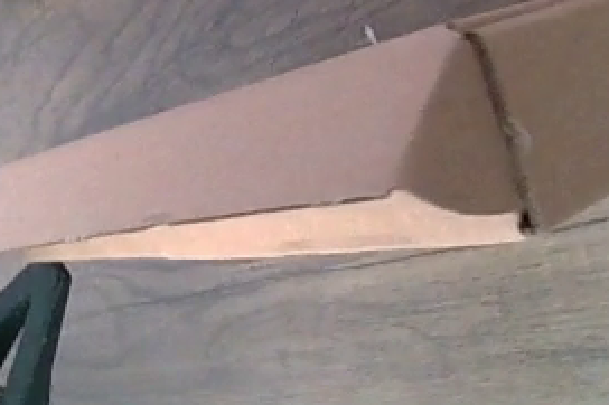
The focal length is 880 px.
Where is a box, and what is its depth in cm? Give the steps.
Position in the image: (480, 130)
Endpoints: (385, 43), (437, 247)
Apparent span = sqrt((437 - 385)^2 + (247 - 43)^2) = 211 px
Actual span: about 3.2 cm
Distance = focal length * actual span / apparent span = 880 * 3.2 / 211 = 13.3 cm
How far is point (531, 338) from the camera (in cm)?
29.1
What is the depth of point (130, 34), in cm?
45.7
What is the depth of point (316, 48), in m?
0.349
